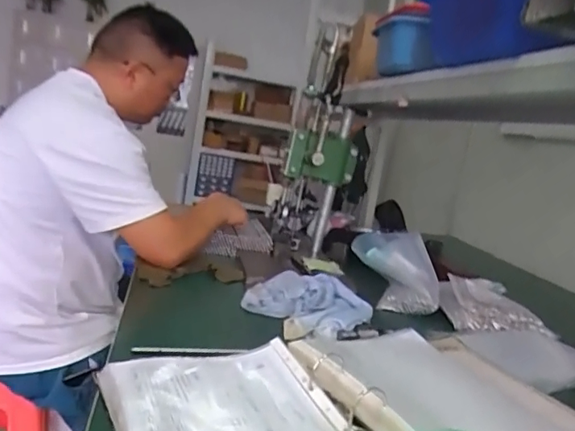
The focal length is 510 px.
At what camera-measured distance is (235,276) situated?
1067 mm

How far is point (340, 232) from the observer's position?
4.961 ft

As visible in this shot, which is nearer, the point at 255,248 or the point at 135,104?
the point at 135,104

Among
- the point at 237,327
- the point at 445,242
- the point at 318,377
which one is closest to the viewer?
the point at 318,377

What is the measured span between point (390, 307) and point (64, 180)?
666 millimetres

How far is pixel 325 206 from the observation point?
4.327 feet

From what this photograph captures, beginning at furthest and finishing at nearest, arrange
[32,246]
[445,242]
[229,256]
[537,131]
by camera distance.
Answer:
[537,131] > [445,242] > [229,256] > [32,246]

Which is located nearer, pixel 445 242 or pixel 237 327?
pixel 237 327

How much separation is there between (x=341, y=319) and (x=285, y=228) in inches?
21.72

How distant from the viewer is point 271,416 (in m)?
0.566

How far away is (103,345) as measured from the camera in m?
1.065

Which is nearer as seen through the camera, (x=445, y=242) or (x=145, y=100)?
(x=145, y=100)

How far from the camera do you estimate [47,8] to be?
1928 millimetres

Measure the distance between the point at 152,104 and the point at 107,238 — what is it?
289mm

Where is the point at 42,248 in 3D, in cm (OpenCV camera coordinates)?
(-45.2, 6.2, 93.4)

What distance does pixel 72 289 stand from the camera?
101.4 cm

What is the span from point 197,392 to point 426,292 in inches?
22.76

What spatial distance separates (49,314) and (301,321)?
1.633ft

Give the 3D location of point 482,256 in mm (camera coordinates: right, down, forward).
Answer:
(601, 125, 1559)

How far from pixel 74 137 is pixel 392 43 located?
61.0 cm

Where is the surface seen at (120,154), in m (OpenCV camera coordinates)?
(-0.306, -0.111, 0.927)

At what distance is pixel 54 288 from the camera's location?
963 mm

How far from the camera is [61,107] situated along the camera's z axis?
90.2 cm
